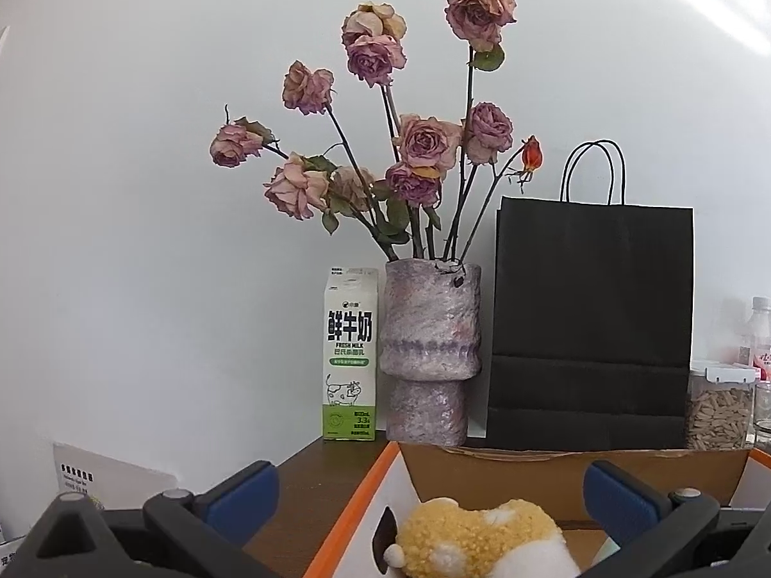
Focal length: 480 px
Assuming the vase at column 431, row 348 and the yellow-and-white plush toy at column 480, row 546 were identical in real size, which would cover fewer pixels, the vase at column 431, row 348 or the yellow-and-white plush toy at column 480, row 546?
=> the vase
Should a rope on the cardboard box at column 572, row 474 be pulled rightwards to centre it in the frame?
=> no
